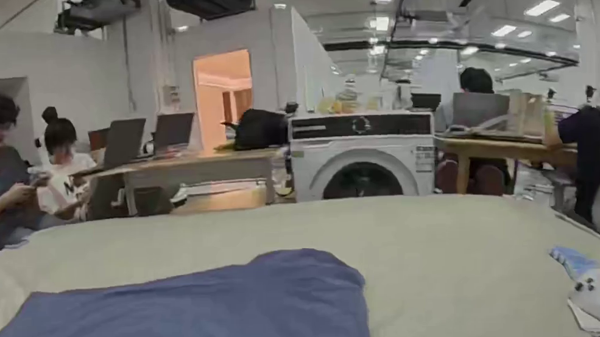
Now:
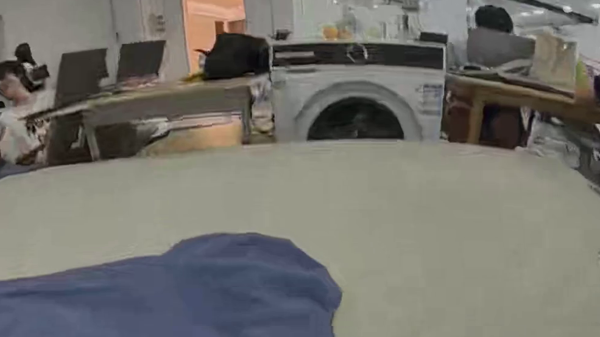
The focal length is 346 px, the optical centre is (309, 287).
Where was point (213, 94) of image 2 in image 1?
[242, 163]
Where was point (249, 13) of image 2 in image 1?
[256, 84]
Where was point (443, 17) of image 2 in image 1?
[435, 76]
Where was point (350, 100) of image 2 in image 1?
[356, 164]
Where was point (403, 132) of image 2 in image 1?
[402, 189]
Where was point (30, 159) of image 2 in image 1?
[68, 213]
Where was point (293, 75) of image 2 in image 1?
[309, 146]
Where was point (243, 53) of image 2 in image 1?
[267, 128]
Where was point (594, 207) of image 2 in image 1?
[551, 226]
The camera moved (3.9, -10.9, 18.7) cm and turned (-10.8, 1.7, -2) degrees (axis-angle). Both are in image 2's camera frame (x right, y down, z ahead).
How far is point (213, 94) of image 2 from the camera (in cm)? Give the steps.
In image 1: (242, 163)
Lens distortion: too large to triangulate
Estimated depth ~ 94.3 cm
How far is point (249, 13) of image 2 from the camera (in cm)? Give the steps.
In image 1: (256, 84)
Lens distortion: too large to triangulate
Estimated depth ~ 417.5 cm
